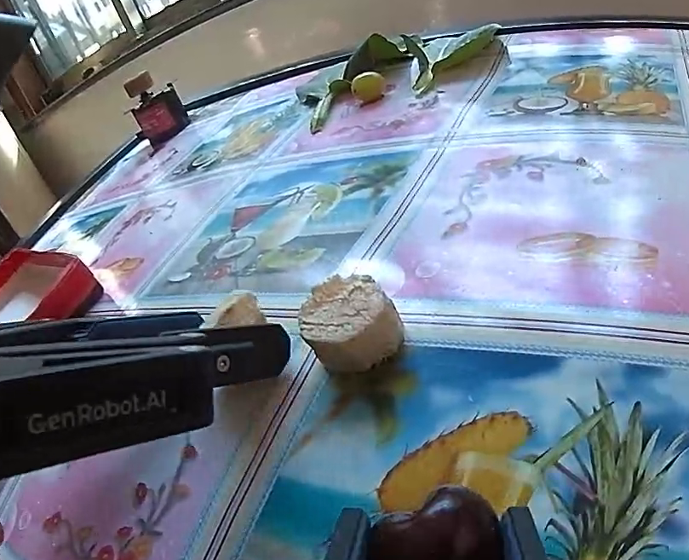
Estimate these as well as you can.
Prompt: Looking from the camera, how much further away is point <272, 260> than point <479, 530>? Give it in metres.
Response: 0.149 meters.

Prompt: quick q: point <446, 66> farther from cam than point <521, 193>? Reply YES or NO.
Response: YES.

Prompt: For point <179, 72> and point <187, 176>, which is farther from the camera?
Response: Point <179, 72> is the more distant one.

